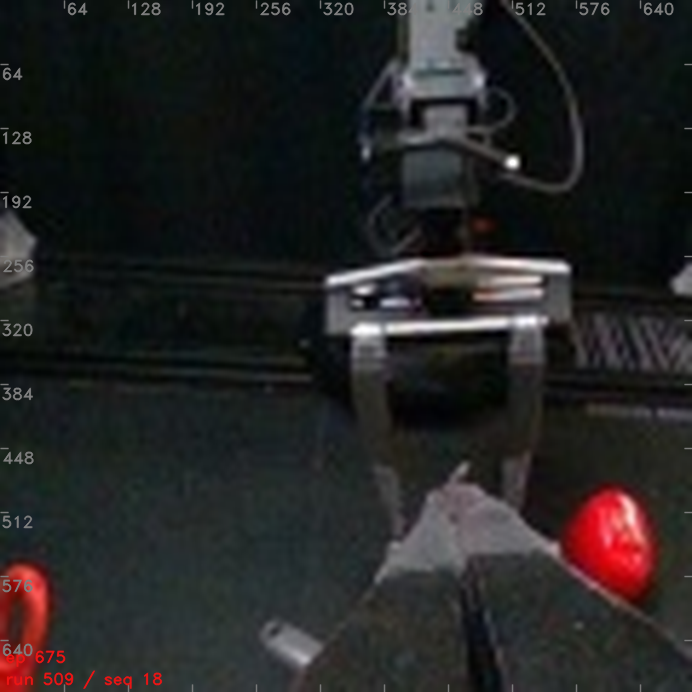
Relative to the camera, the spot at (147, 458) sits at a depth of 70.6 centimeters.
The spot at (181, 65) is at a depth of 98.2 centimeters.
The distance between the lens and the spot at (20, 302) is 91.1 centimeters.
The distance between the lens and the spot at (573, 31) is 92.2 centimeters.
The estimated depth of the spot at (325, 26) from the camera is 95.4 centimeters.
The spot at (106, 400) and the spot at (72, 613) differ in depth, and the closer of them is the spot at (72, 613).
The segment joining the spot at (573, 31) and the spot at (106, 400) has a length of 53.4 centimeters.
